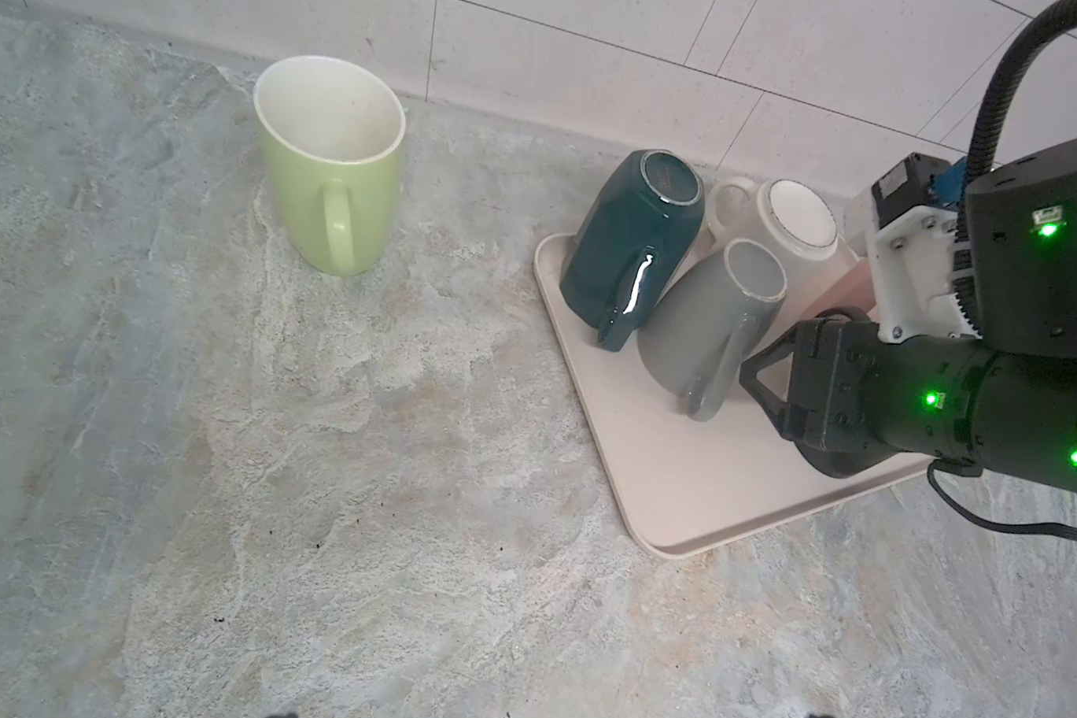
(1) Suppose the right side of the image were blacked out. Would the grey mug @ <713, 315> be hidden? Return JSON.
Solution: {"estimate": "yes"}
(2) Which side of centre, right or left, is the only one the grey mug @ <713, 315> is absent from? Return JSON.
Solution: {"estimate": "left"}
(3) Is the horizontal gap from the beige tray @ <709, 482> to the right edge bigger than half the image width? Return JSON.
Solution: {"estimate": "no"}
